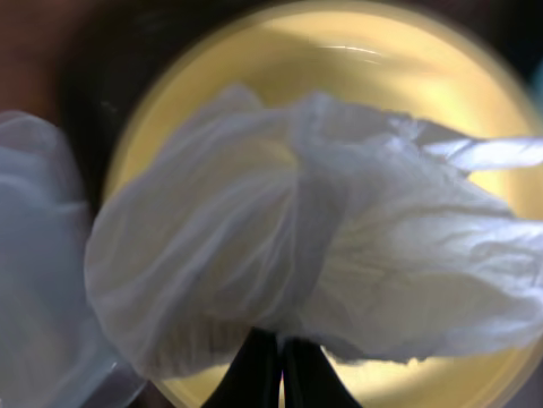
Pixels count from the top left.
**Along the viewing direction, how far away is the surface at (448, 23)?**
6.8 inches.

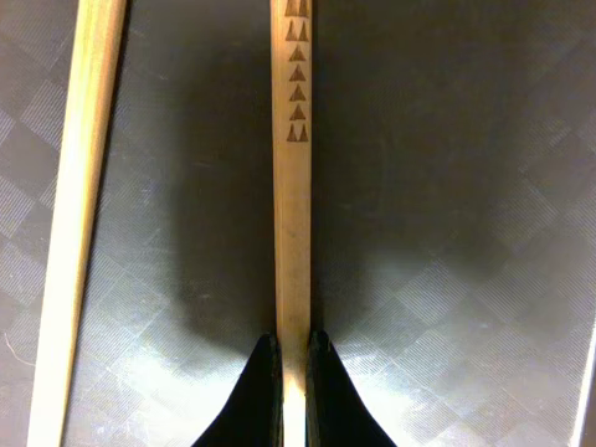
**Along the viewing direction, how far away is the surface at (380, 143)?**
3.3 inches.

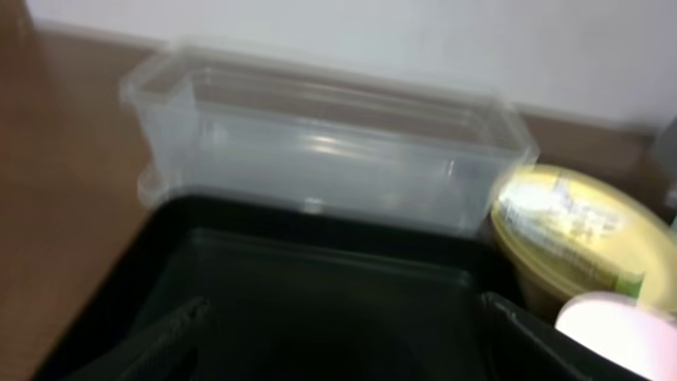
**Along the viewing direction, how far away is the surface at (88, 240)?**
10.5 inches.

